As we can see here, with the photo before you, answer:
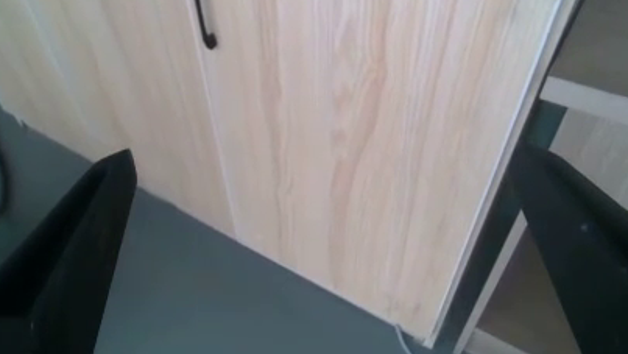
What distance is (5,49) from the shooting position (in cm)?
97.3

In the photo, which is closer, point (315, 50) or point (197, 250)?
point (315, 50)

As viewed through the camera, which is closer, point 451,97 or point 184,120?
point 451,97

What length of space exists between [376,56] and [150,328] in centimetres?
71.7

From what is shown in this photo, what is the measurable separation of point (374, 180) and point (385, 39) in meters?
0.215

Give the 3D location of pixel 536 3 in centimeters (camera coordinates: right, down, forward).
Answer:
(19.1, -14.9, 45.6)

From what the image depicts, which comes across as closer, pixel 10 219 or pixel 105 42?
pixel 105 42

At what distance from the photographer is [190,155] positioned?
888 mm

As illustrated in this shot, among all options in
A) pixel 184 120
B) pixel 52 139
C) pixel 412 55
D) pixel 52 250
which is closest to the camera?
pixel 52 250

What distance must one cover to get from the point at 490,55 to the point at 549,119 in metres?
0.126

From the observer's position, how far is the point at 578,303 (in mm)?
106

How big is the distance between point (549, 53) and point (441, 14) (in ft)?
0.341

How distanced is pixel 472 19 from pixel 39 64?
0.821 metres

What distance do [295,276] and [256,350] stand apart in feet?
0.550

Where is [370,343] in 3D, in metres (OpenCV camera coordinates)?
(0.105, 0.317, 0.974)

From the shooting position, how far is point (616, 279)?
94mm

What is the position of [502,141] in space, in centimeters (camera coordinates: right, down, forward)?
(20.2, -3.8, 56.7)

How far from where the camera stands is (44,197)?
1.144m

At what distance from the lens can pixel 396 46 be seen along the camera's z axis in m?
0.546

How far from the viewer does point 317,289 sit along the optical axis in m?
1.035

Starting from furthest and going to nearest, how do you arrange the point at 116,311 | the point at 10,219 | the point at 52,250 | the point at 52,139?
1. the point at 52,139
2. the point at 10,219
3. the point at 116,311
4. the point at 52,250

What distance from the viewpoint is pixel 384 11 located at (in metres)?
0.525

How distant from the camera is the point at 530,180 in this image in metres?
0.128
